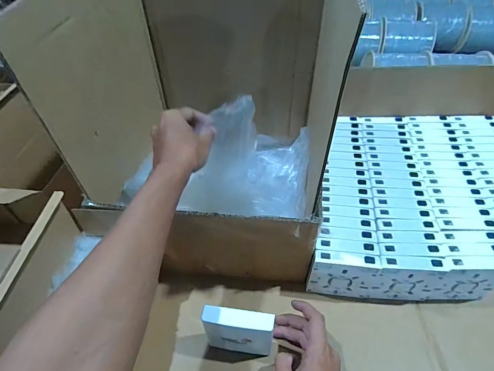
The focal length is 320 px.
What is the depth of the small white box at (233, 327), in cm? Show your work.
Opposite edges: (201, 322), (273, 333)
Real size: about 9.1 cm
Size in pixels = sqrt((273 - 201)^2 + (333 - 322)^2) = 73 px
Depth = focal length * real size / size in pixels = 320 * 9.1 / 73 = 39.9 cm
